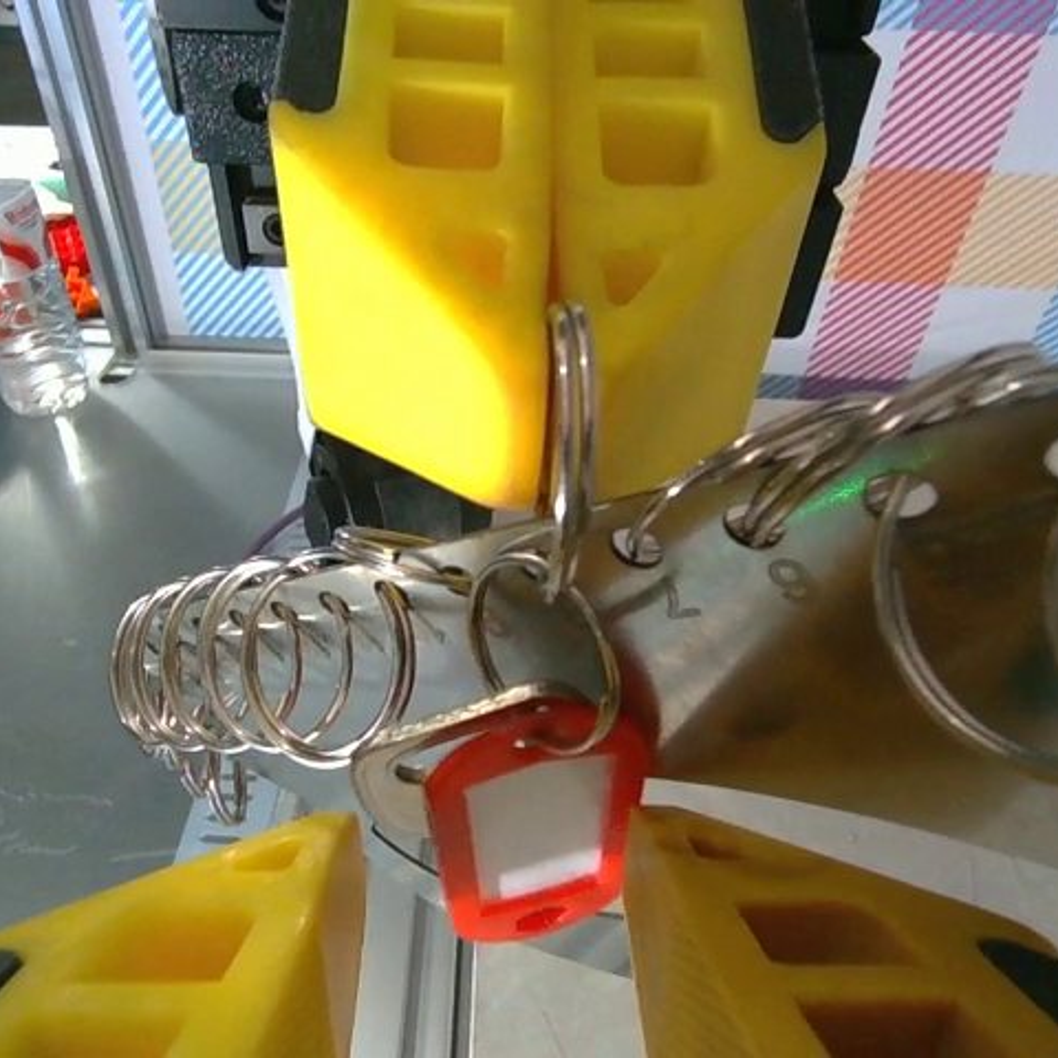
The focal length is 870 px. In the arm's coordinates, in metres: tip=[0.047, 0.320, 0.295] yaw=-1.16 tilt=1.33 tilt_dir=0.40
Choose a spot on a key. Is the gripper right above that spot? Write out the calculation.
Key: at (534, 807)
Where the gripper would land: below the picture
Error right in the picture ≈ 0.005 m
Error up in the picture ≈ 0.006 m
Picture right, in the arm's axes = (cos(yaw), sin(yaw)) = (cos(-1.16), sin(-1.16)) = (0.399, -0.917)
Picture up, in the arm's axes = (-sin(yaw), cos(yaw)) = (0.917, 0.399)
Move = error right * picture right + error up * picture up = 0.005 * (0.399, -0.917) + 0.006 * (0.917, 0.399) = (0.007, -0.002) m
Target = tip + move = (0.047, 0.320) + (0.007, -0.002) = (0.054, 0.318) m
Length of the move = sqrt(0.007^2 + (-0.002)^2) = 0.007 m
Lined up (within 0.02 m)? 0.007 < 0.02, so yes
